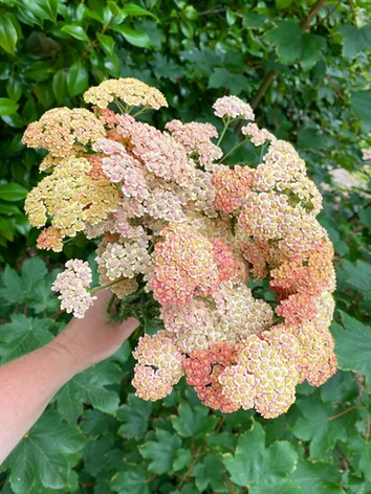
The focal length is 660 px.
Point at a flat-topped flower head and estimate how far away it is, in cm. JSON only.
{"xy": [125, 93], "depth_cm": 63.3}
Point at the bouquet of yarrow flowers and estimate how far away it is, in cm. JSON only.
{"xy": [190, 245], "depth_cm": 57.5}
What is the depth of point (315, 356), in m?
0.592
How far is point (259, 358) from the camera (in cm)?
56.3
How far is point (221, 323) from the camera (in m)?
0.607
